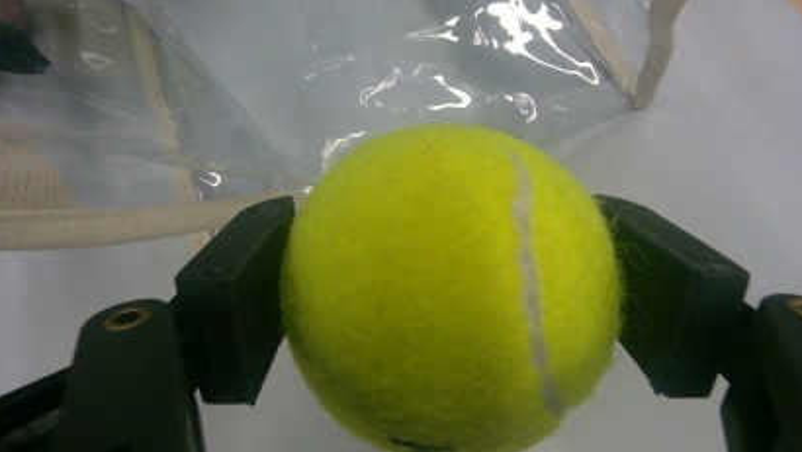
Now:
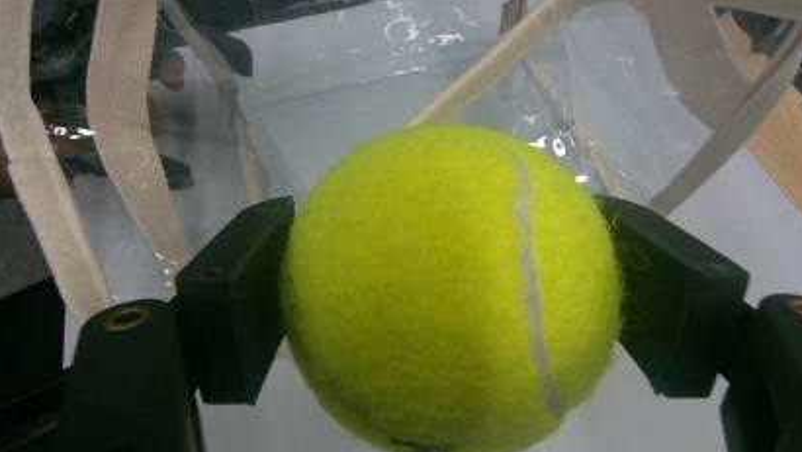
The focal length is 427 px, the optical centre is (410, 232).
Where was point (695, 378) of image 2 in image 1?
on the gripper
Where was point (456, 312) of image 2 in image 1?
moved
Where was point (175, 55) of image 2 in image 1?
out of view
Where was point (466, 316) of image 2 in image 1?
moved
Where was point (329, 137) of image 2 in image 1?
[250, 23]
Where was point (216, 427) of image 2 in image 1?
hidden
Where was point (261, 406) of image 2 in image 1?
hidden
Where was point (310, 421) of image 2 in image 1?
hidden
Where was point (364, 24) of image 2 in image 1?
out of view
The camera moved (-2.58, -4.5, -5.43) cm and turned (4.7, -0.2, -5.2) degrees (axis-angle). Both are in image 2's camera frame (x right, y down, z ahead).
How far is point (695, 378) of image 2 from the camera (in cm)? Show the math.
In image 1: it moves with the camera, so can't triangulate
Estimated depth ≈ 7.5 cm
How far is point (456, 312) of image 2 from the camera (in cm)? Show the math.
In image 1: it moved, so can't triangulate
Estimated depth ≈ 6.3 cm
